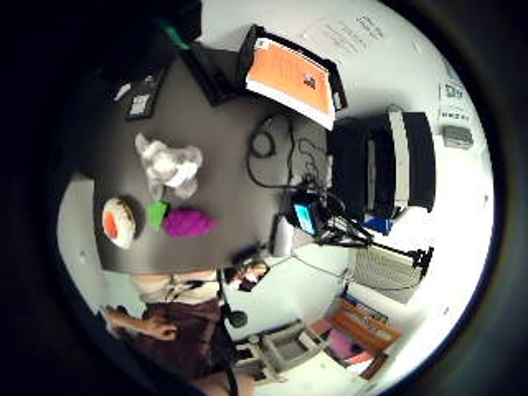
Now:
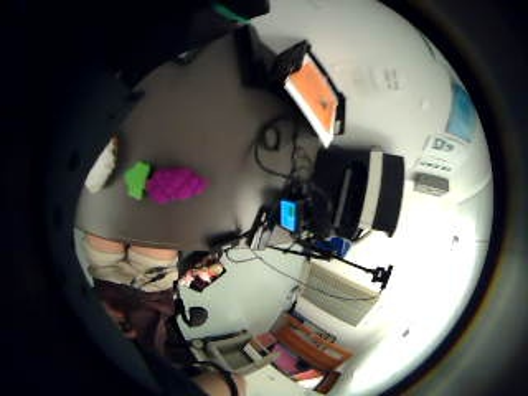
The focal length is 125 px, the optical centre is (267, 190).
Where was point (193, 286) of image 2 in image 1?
[242, 287]
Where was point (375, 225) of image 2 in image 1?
[411, 201]
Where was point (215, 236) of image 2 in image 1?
[237, 253]
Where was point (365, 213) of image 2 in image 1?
[398, 188]
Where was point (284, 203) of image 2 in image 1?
[298, 207]
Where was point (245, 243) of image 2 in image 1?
[267, 253]
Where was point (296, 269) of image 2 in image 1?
[343, 253]
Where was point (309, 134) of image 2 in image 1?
[306, 121]
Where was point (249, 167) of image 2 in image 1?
[249, 183]
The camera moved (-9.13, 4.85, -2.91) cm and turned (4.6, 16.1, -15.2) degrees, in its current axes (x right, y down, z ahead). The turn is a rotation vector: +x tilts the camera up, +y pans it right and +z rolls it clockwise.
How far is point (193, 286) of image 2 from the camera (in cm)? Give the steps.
Same point in image 1: (242, 287)
Lens distortion: too large to triangulate
Estimated depth ≈ 87.8 cm
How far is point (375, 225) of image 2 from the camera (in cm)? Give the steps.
Same point in image 1: (411, 201)
Lens distortion: too large to triangulate
Estimated depth ≈ 55.5 cm
